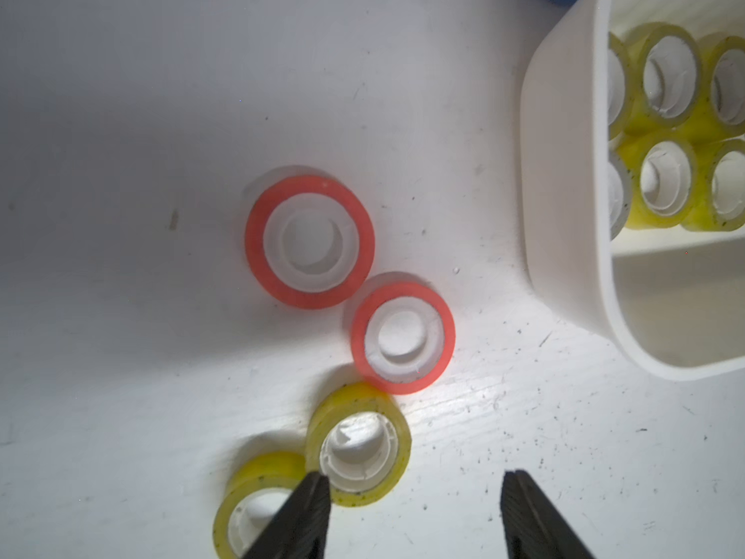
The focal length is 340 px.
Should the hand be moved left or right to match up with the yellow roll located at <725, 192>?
right

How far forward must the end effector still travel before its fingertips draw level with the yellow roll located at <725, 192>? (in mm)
144 mm

